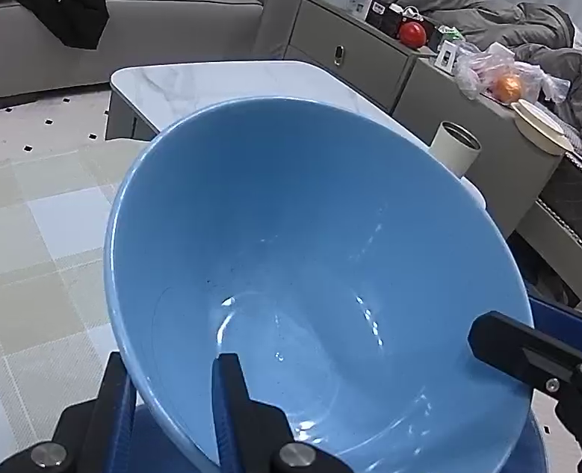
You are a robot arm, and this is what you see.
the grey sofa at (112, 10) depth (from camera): 154.3 cm
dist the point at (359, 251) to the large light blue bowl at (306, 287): 3.6 cm
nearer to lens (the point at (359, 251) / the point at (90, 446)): The point at (90, 446)
